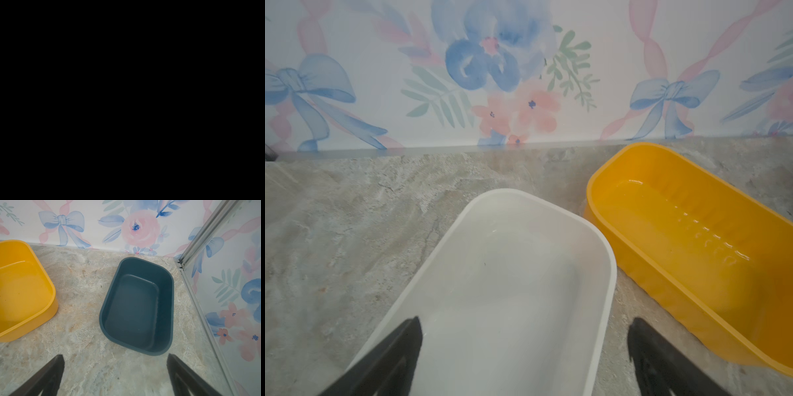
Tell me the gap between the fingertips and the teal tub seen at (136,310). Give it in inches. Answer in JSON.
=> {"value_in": 10}
